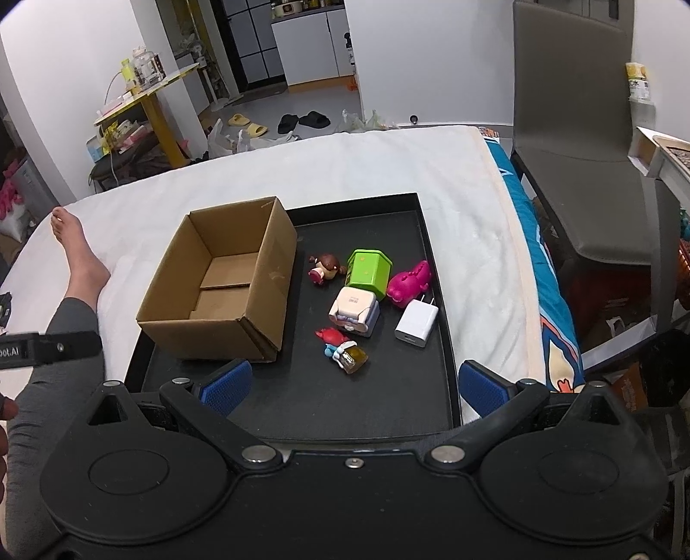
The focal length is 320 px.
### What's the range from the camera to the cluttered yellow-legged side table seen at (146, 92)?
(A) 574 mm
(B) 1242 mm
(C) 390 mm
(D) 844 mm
(D)

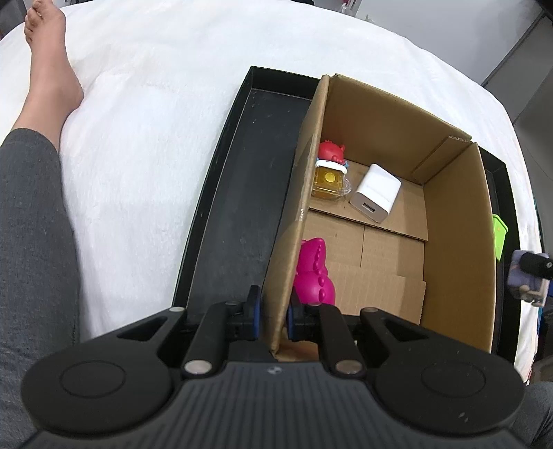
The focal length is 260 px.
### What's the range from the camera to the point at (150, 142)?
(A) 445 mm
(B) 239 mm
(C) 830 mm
(B)

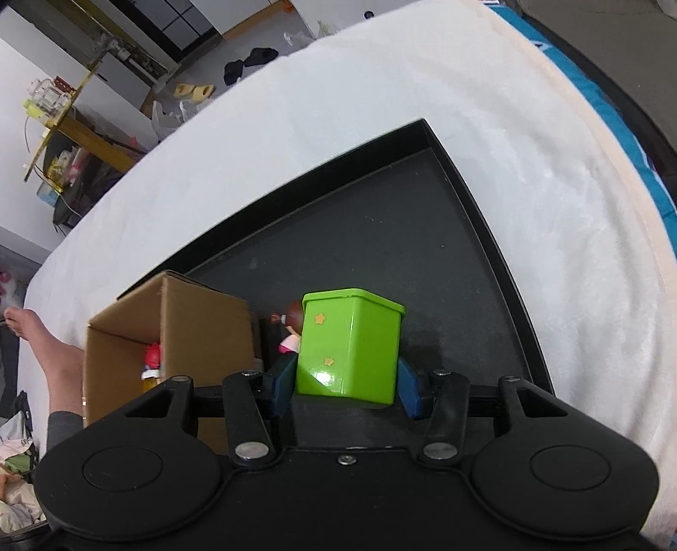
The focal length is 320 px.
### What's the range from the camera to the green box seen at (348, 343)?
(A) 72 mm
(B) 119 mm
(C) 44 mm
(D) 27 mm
(B)

